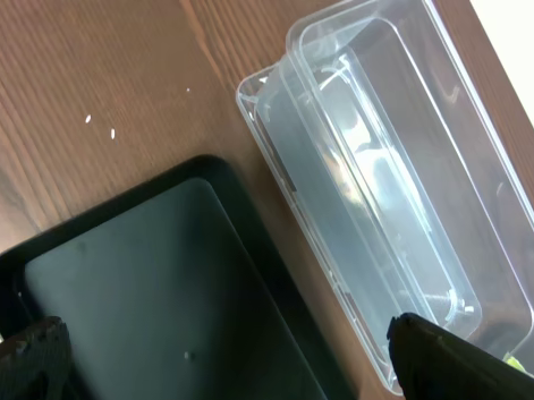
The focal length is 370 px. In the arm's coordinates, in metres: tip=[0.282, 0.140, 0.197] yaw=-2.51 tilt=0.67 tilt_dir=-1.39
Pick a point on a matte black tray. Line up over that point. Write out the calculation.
Matte black tray: at (158, 272)
Going straight down, the gripper lands at: (139, 280)
Offset right in the picture ≈ 0.014 m
Offset up in the picture ≈ 0.006 m
Picture right, in the arm's axes = (cos(yaw), sin(yaw)) = (cos(-2.51), sin(-2.51)) = (-0.807, -0.590)
Picture up, in the arm's axes = (-sin(yaw), cos(yaw)) = (0.590, -0.807)
Move = offset right · picture right + offset up · picture up = 0.014 · (-0.807, -0.590) + 0.006 · (0.590, -0.807) = (-0.008, -0.013) m
Target = tip + move = (0.282, 0.140) + (-0.008, -0.013) = (0.274, 0.127) m
Length of the move = √((-0.008)² + (-0.013)²) = 0.015 m
Already lined up (within 0.02 m)? 0.015 < 0.02, so yes
